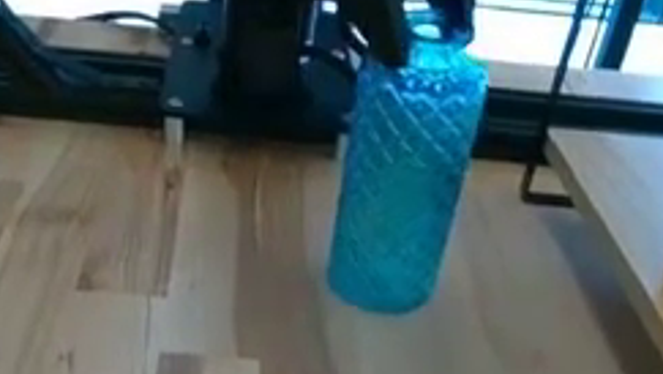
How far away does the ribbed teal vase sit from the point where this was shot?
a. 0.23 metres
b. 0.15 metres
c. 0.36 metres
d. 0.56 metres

c.

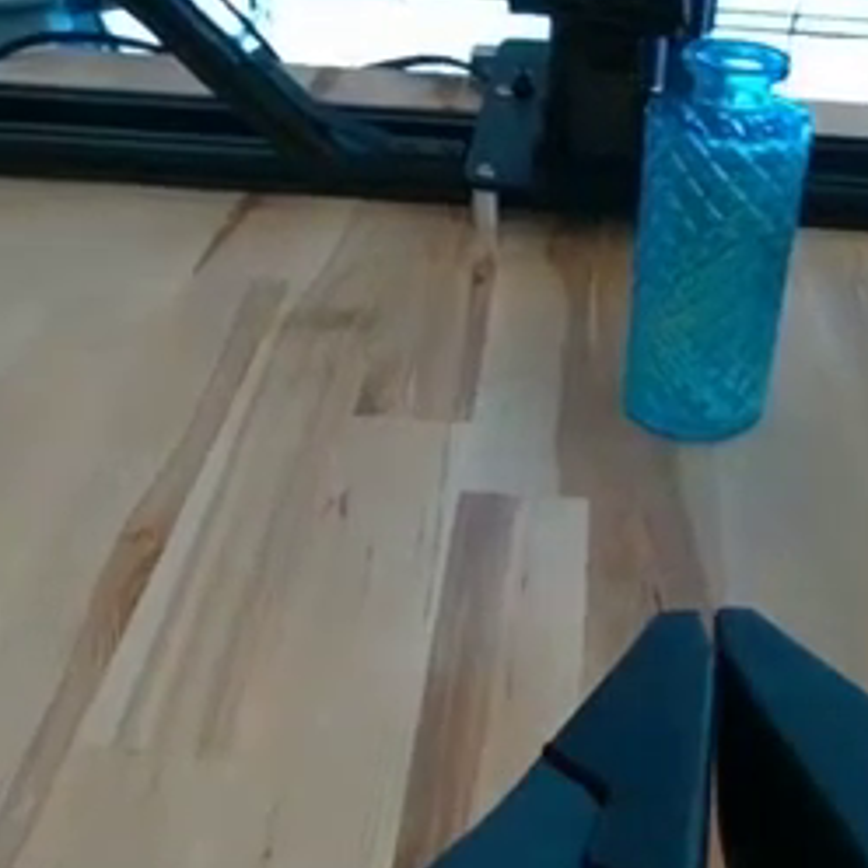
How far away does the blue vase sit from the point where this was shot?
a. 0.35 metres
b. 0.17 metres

a.

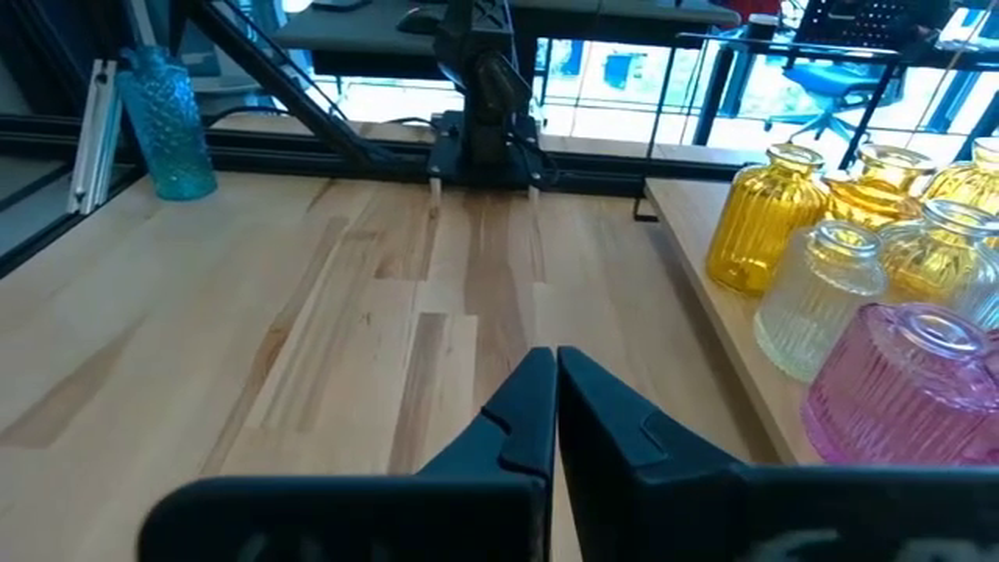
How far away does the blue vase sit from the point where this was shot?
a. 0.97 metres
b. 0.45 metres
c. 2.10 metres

b.

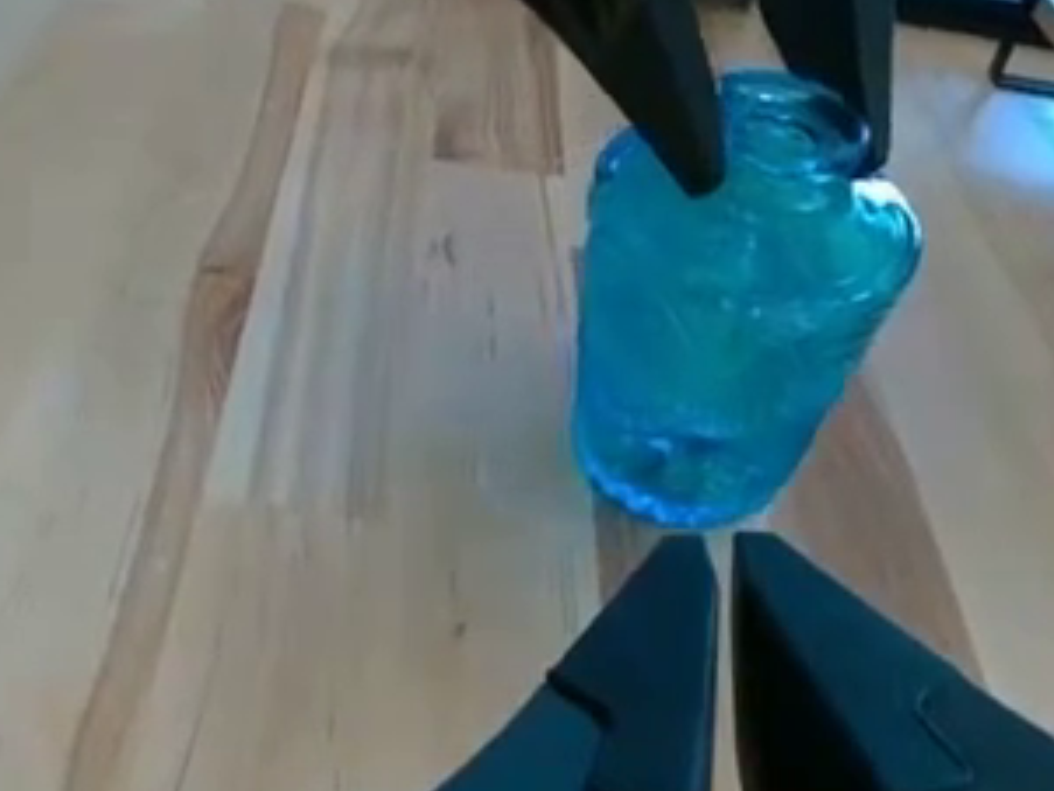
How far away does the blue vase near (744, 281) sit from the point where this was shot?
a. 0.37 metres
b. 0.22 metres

b.

